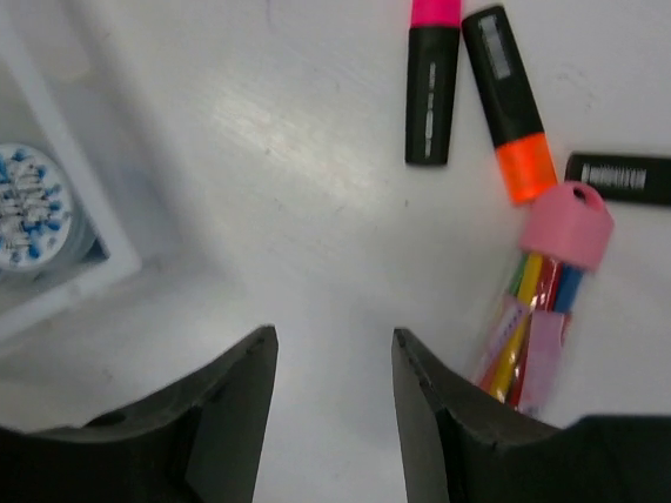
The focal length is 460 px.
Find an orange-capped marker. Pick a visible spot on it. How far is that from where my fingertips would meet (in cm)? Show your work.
Where the fingertips would meet: at (331, 338), depth ≈ 14.9 cm
Orange-capped marker: at (507, 100), depth ≈ 24.6 cm
Forward = object depth - fingertip depth = 24.6 - 14.9 = 9.7 cm
Right of the fingertips ≈ 9.0 cm
Down from the fingertips ≈ -11.5 cm
Distance = sqrt(forward^2 + right^2 + down^2) = sqrt(9.7^2 + 9.0^2 + (-11.5)^2) = 17.5 cm
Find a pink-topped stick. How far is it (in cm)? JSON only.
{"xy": [545, 294], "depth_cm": 23.3}
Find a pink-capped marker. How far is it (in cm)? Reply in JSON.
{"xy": [431, 82], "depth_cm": 24.8}
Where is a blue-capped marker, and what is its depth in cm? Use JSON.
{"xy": [645, 179], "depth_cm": 24.4}
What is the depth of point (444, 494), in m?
0.065
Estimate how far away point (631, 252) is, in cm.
26.2
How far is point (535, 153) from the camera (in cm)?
24.7
